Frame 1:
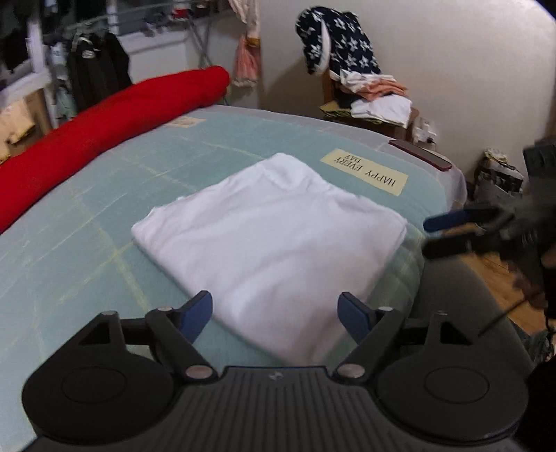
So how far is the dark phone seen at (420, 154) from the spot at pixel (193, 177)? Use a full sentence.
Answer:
The Euclidean distance from the dark phone seen at (420, 154) to the spot at pixel (193, 177) measures 48.8 cm.
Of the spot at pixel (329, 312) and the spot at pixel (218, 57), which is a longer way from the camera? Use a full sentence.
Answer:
Ranking the spot at pixel (329, 312) and the spot at pixel (218, 57) by depth, the farther comes out as the spot at pixel (218, 57).
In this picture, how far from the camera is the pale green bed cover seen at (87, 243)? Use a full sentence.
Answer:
Measured from the camera, the pale green bed cover seen at (87, 243) is 31.8 cm away.
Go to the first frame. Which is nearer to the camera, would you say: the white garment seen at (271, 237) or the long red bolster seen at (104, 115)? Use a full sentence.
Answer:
The nearer to the camera, of the white garment seen at (271, 237) and the long red bolster seen at (104, 115), is the white garment.
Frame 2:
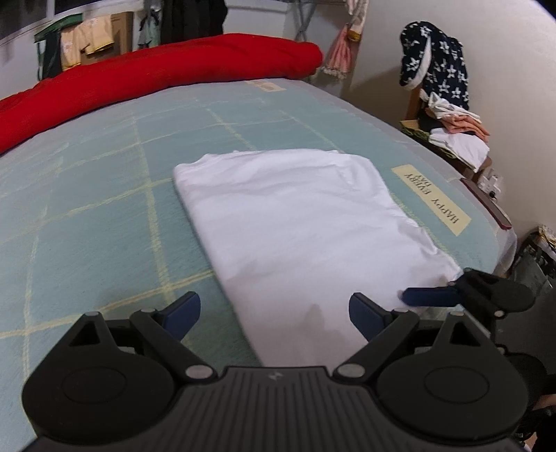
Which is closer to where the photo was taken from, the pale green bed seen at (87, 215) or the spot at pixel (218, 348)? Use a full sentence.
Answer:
When the pale green bed seen at (87, 215) and the spot at pixel (218, 348) are compared by distance to the camera, the closer is the spot at pixel (218, 348).
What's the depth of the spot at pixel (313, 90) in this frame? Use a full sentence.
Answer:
The camera sees the spot at pixel (313, 90) at a depth of 71.1 cm.
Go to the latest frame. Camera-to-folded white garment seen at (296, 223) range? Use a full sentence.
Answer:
The distance between the lens and the folded white garment seen at (296, 223) is 25.2 cm.
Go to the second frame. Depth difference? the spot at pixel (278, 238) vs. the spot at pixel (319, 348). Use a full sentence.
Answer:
The depth of the spot at pixel (278, 238) exceeds that of the spot at pixel (319, 348) by 6.2 cm.
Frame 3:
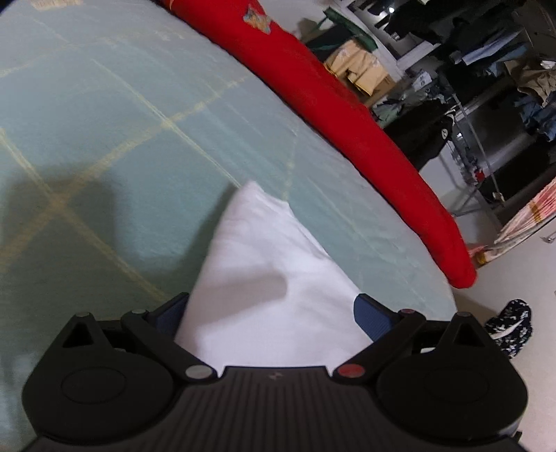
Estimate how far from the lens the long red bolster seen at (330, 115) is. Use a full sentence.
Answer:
The z-distance from the camera to the long red bolster seen at (330, 115) is 53.8 cm.
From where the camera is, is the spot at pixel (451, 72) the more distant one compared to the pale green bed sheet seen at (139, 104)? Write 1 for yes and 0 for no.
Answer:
1
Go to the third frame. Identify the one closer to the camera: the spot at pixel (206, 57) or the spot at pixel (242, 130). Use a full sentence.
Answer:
The spot at pixel (206, 57) and the spot at pixel (242, 130) differ in depth, and the closer of them is the spot at pixel (242, 130).
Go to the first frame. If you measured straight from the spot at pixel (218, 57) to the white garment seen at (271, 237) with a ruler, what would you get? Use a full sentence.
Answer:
The distance from the spot at pixel (218, 57) to the white garment seen at (271, 237) is 224.8 cm.
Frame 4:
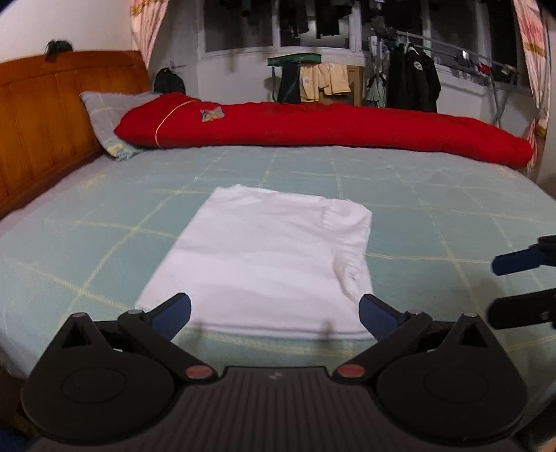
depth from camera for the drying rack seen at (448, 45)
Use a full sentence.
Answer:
The camera sees the drying rack seen at (448, 45) at a depth of 144.5 cm.
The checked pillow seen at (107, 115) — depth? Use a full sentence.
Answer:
From the look of it, the checked pillow seen at (107, 115) is 81.4 cm from the camera.
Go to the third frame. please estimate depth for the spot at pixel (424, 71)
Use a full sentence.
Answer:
The spot at pixel (424, 71) lies at roughly 143.6 cm from the camera.
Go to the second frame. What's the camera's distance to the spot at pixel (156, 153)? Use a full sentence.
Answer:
The camera sees the spot at pixel (156, 153) at a depth of 34.3 cm.
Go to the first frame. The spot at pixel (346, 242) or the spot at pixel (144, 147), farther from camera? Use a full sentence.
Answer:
Measured from the camera, the farther of the spot at pixel (346, 242) and the spot at pixel (144, 147) is the spot at pixel (144, 147).
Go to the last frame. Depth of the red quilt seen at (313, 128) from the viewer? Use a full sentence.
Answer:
The red quilt seen at (313, 128) is at a depth of 70.4 cm.
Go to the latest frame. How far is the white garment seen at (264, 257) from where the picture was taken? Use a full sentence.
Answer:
Looking through the camera, the white garment seen at (264, 257) is about 31.2 cm away.
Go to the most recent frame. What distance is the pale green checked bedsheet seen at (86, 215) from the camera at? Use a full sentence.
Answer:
The image puts the pale green checked bedsheet seen at (86, 215) at a depth of 41.8 cm.
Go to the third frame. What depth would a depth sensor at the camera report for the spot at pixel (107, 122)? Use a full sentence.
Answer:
The distance from the camera to the spot at pixel (107, 122) is 17.7 cm.
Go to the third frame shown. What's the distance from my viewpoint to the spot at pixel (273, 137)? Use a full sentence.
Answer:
The z-distance from the camera to the spot at pixel (273, 137) is 39.7 cm.
